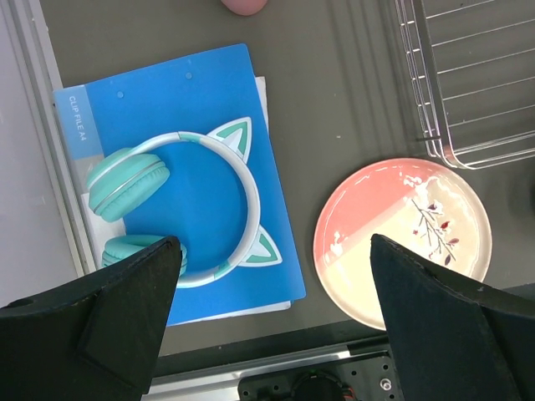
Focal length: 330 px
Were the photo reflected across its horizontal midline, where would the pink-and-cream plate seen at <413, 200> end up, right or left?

right

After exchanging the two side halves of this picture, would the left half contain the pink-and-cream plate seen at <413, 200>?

yes

